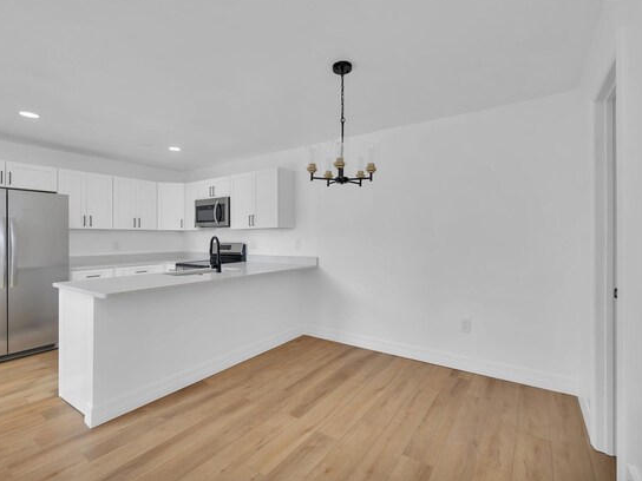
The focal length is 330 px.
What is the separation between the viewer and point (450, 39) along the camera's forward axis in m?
1.90

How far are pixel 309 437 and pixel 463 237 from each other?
6.92 ft

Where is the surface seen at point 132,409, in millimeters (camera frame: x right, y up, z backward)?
(-1337, -1204, -2338)

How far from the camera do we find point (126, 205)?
184 inches

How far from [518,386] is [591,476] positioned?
3.44ft

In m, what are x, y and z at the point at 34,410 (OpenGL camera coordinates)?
(-2.01, -1.20, -2.33)

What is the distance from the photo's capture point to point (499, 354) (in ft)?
9.30

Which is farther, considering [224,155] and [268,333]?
[224,155]

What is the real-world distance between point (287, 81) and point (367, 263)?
1.98 metres

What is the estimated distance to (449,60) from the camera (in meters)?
2.12

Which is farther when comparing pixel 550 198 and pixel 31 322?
pixel 31 322

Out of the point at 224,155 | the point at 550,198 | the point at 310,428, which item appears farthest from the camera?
the point at 224,155

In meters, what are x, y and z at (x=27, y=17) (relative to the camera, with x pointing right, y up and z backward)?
(-1.52, 1.16, -1.73)

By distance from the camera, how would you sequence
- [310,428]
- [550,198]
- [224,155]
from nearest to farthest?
[310,428]
[550,198]
[224,155]

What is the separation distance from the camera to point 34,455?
1.85 metres

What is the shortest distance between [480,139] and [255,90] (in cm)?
199

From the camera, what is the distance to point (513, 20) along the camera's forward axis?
1735 millimetres

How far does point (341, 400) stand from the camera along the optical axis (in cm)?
249

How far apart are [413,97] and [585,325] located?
7.14 feet

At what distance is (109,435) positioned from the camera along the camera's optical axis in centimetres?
203

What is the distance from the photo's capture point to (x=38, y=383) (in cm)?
276

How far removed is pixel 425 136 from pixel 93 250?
4.62 meters

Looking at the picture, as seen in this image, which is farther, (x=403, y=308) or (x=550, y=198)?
(x=403, y=308)
